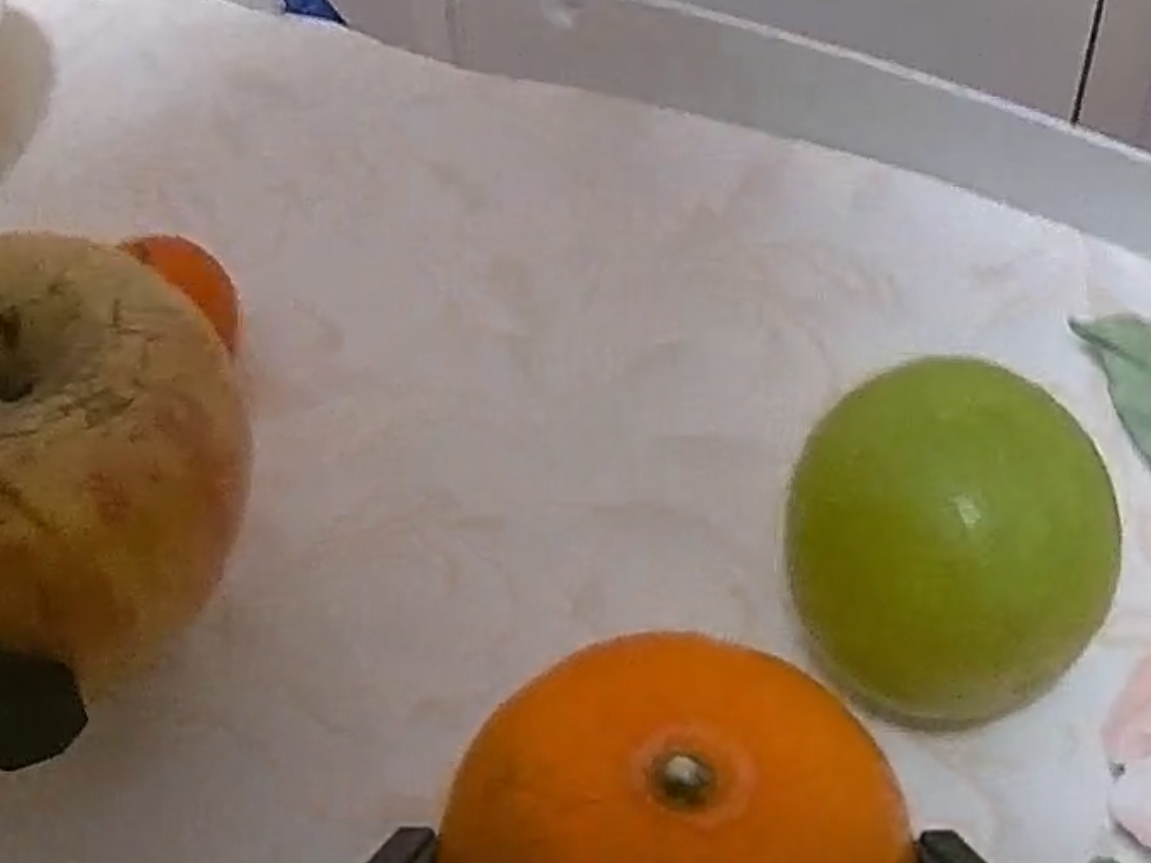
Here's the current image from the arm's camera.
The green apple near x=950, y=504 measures 0.05 meters across.
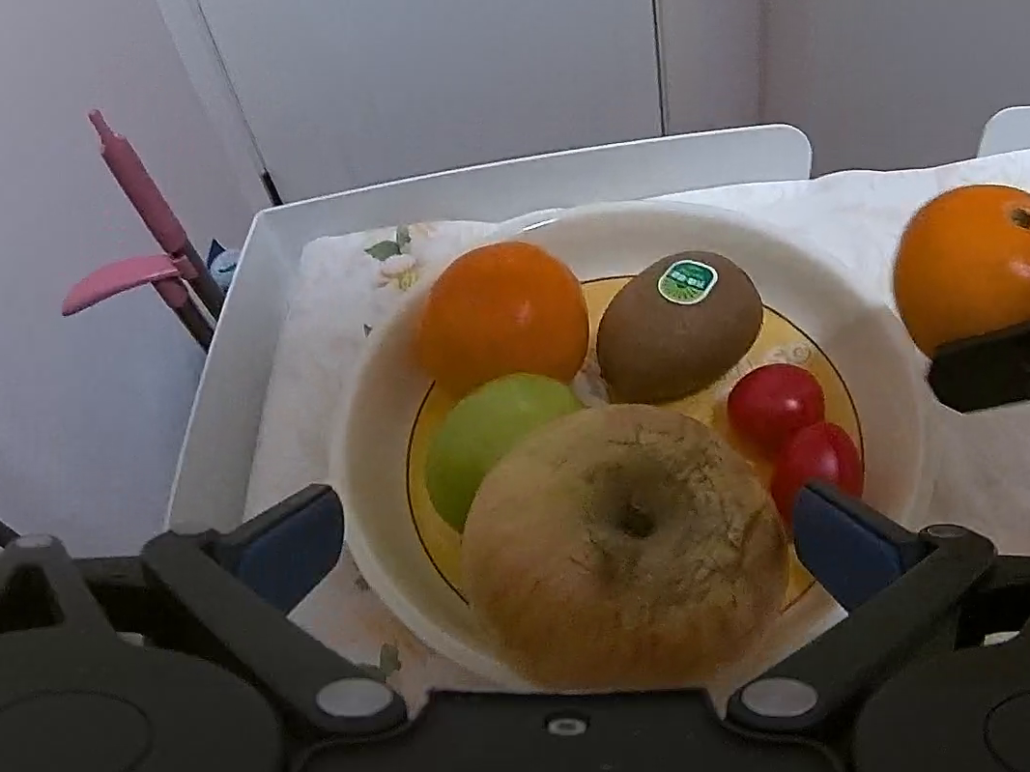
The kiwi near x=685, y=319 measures 0.06 meters across.
